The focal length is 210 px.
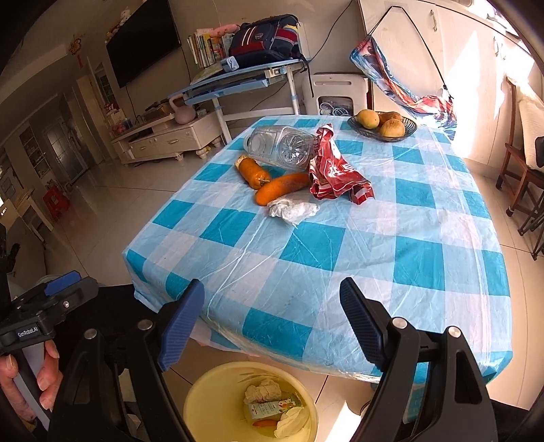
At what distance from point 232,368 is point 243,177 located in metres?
0.31

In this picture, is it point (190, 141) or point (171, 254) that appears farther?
point (190, 141)

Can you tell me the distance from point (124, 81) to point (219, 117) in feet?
5.13

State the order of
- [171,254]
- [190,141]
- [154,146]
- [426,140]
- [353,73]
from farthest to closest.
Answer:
1. [154,146]
2. [190,141]
3. [353,73]
4. [426,140]
5. [171,254]

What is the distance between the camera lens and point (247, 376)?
0.34 metres

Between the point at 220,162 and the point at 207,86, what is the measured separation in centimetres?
100.1

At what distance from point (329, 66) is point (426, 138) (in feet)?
3.37

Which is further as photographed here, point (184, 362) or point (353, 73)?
point (353, 73)

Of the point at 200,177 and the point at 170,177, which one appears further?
the point at 170,177

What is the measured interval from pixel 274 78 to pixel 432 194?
3.153 ft

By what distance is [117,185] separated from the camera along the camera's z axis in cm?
174.8

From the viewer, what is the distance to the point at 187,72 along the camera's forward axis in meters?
1.30

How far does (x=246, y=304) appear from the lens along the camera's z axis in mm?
172

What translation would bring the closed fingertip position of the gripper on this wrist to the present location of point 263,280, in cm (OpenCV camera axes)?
(-0.9, 1.2, 5.7)

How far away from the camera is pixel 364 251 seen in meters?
0.18

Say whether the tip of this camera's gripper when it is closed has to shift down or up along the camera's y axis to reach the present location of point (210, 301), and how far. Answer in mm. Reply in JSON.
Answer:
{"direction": "down", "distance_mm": 31}

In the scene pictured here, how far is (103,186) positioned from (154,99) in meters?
1.23

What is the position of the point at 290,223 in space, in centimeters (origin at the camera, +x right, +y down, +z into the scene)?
(2.0, -0.5, 23.2)

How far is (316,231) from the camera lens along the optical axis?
217 mm

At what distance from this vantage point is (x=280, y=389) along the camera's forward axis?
40.1 centimetres

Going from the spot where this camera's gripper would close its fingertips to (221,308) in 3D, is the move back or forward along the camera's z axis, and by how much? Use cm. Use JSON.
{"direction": "forward", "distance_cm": 4.5}

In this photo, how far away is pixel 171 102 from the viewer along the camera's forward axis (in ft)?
3.92

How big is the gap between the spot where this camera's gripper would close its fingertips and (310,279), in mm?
59

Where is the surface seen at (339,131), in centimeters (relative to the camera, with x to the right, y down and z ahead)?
(13.8, -20.1, 38.6)

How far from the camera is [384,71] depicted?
0.66 metres

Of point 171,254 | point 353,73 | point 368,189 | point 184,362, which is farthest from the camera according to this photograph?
point 353,73

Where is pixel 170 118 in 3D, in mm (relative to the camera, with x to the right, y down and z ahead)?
(-786, -837, 1309)
